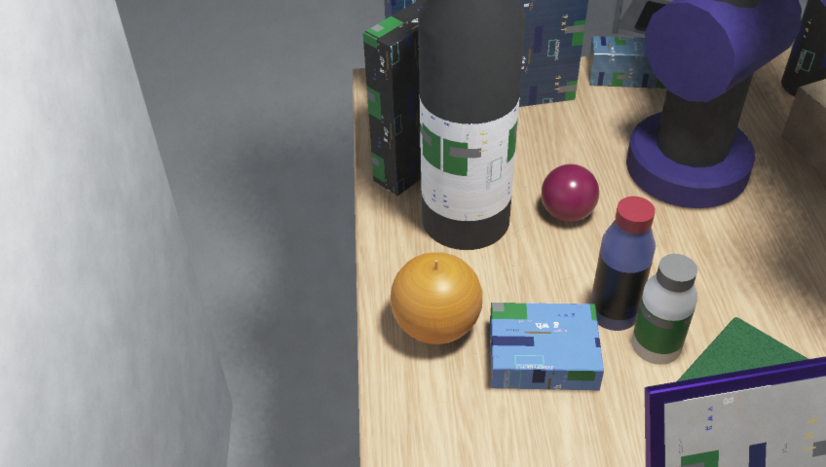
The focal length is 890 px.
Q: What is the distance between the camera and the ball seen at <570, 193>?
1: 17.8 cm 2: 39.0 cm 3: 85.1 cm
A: 3
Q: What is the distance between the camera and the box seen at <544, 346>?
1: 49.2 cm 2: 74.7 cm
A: 2
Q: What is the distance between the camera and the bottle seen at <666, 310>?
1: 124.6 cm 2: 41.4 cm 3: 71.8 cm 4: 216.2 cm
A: 3
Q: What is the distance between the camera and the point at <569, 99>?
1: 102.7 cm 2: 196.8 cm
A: 1
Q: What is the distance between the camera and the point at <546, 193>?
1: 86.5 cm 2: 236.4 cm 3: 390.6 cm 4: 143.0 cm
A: 1
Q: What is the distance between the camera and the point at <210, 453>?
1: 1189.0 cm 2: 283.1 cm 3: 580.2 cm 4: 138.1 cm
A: 4
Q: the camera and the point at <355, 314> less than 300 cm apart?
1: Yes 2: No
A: 1
